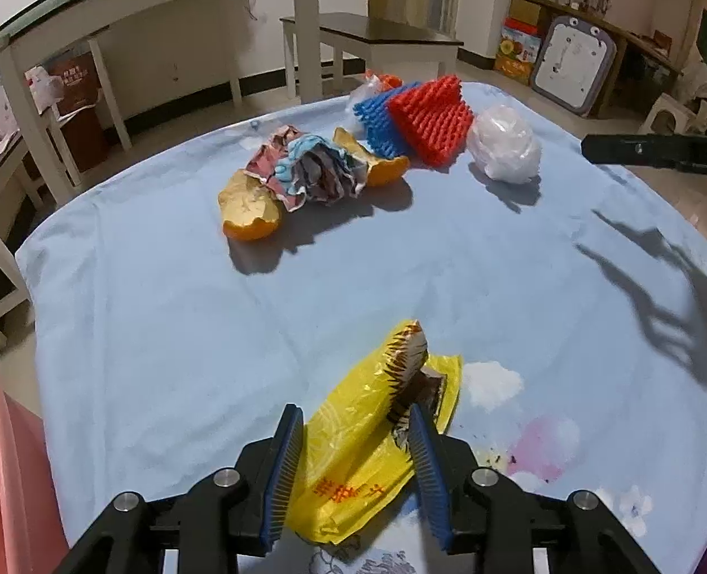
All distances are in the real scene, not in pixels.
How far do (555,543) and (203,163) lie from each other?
30.4 cm

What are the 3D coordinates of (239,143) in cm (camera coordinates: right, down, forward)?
(-9.5, -12.3, 26.6)

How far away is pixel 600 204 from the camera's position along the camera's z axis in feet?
0.77

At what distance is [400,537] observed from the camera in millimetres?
103

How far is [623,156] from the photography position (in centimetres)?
14.4

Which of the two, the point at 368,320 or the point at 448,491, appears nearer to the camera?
the point at 448,491

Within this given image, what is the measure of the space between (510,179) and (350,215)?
11.8 cm

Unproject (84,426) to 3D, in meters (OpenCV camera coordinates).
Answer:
(-0.130, 0.062, 0.119)

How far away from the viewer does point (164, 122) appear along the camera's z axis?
1.50 m

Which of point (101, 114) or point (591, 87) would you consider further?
point (591, 87)

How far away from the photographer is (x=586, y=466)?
0.11 metres

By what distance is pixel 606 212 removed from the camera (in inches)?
9.04

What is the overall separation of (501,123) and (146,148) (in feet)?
5.38

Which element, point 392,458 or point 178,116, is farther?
point 178,116

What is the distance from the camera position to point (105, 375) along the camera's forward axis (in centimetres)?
14.0

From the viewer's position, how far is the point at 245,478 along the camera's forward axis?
0.07 metres

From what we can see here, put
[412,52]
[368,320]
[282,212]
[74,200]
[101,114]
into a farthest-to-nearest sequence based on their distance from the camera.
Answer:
1. [101,114]
2. [412,52]
3. [74,200]
4. [282,212]
5. [368,320]

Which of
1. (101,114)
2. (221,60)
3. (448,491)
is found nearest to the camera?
(448,491)

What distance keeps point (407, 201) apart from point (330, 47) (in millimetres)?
1976

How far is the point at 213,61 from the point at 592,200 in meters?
1.86

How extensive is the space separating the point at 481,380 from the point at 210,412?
12.1cm

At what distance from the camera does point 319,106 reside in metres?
0.30

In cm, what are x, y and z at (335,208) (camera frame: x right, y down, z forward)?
(-1.1, -5.1, 21.9)
